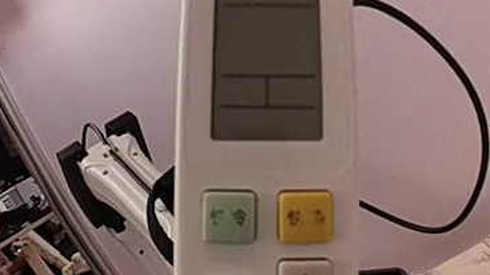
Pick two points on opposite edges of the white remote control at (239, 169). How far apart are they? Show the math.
Real span ≈ 3.3 cm
Edges: (176, 169), (353, 169)
Span in pixels = 353 - 176 = 177 px
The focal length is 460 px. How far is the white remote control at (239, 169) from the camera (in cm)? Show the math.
Depth = focal length · real span / span in pixels = 460 · 3.3 / 177 = 8.6 cm
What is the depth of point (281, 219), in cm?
8.1
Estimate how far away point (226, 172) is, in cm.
8.4
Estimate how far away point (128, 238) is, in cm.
49.8
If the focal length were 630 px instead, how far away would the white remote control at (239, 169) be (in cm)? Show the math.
Depth = focal length · real span / span in pixels = 630 · 3.3 / 177 = 11.7 cm
